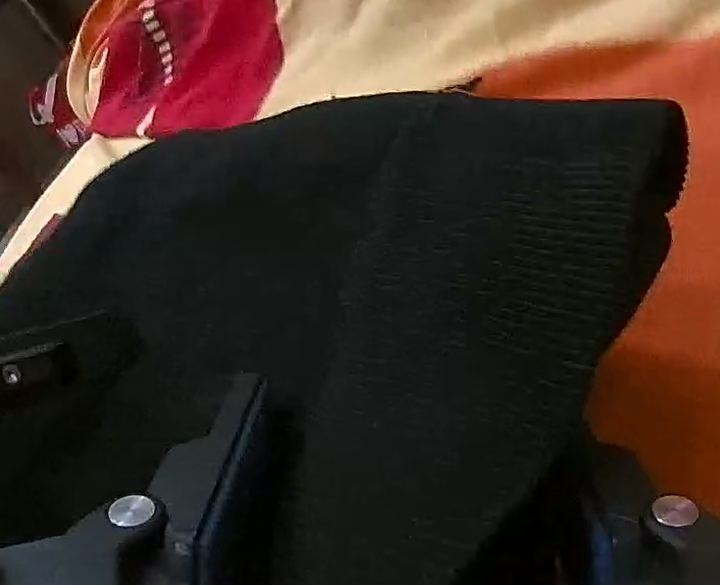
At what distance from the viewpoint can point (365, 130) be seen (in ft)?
0.443

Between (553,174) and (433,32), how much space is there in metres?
0.198

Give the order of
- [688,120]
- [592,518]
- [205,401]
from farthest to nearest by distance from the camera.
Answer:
[688,120]
[205,401]
[592,518]

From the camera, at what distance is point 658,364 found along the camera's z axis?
0.486 feet

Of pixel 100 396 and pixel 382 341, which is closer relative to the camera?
pixel 382 341

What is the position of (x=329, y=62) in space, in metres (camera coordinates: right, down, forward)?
(-0.017, -0.119, 0.314)

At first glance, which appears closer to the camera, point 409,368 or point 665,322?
point 409,368

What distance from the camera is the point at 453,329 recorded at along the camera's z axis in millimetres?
103

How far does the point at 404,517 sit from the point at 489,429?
0.061 feet

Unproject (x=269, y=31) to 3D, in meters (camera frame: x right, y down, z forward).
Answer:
(-0.055, -0.152, 0.346)

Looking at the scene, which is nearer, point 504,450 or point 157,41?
point 504,450

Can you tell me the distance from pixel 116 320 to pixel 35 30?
247.6 centimetres

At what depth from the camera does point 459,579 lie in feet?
0.278

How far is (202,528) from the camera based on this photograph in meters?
0.081

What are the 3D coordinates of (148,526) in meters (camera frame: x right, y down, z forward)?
(-0.029, 0.032, 0.078)

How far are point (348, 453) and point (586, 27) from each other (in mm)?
199

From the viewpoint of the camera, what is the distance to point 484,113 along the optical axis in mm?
117

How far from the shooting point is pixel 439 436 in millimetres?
97

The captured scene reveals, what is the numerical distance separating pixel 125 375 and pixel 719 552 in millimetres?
145

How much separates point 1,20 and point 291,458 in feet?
8.253

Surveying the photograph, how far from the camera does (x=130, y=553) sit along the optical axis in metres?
0.074

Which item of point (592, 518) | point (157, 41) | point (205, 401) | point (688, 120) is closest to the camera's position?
point (592, 518)

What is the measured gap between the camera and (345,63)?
0.306m
